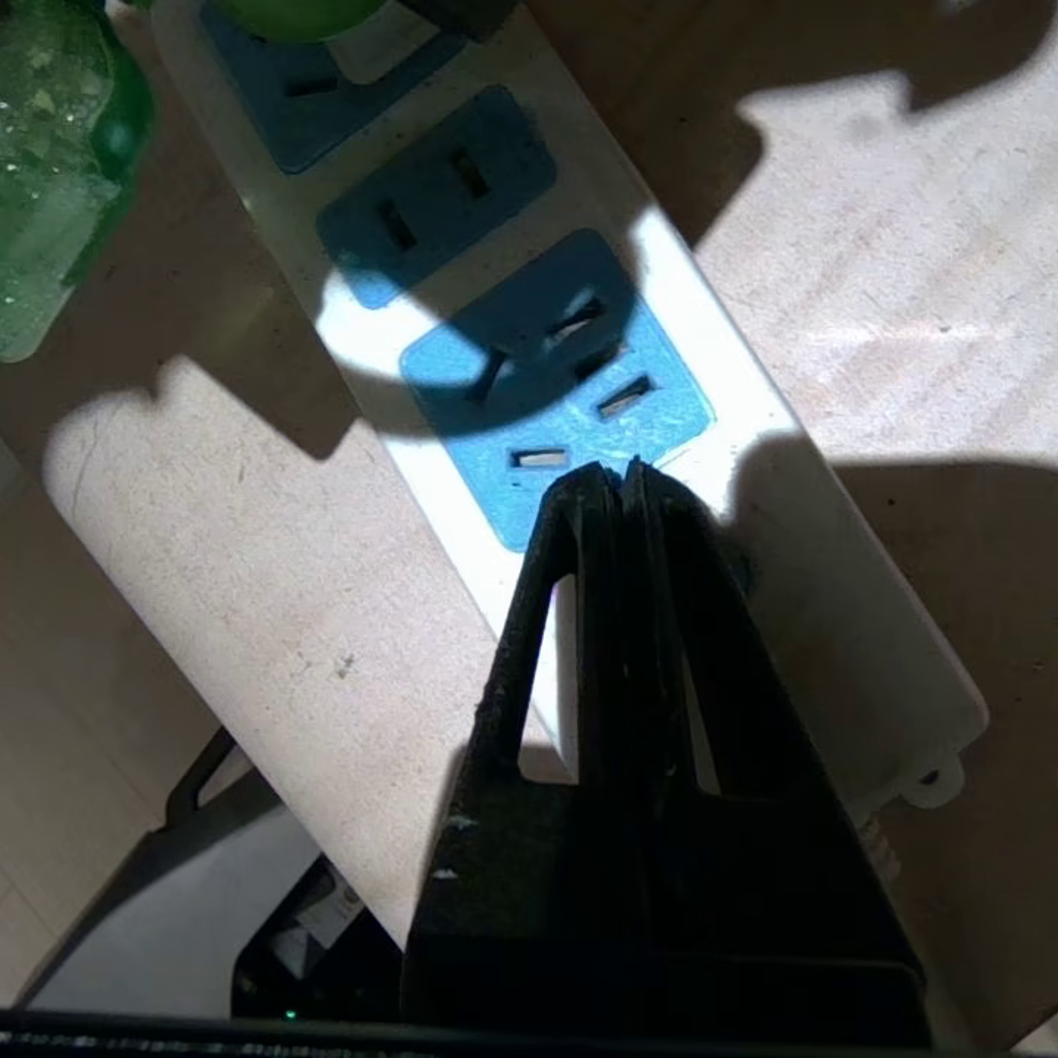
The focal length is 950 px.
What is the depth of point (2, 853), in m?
1.069
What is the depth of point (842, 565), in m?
0.133
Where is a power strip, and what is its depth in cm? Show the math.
Position in the image: (531, 335)
Edges: (414, 492), (713, 295)
Size in the image = √((713 - 414)² + (492 - 295)²) = 358 px
True size ≈ 5.4 cm
Depth = focal length · true size / size in the image = 950 · 5.4 / 358 = 14.3 cm
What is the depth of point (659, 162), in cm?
14.0
